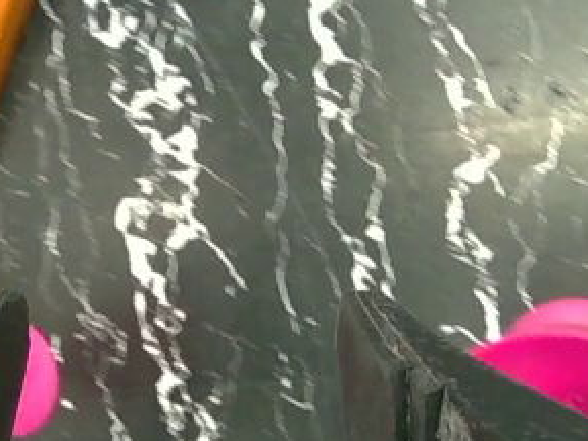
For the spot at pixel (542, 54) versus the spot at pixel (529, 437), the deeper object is the spot at pixel (542, 54).
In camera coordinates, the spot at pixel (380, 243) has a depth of 0.41 meters.
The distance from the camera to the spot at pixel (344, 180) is 0.42 meters.
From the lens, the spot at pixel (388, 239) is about 0.41 meters away.
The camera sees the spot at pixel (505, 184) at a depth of 0.39 meters.
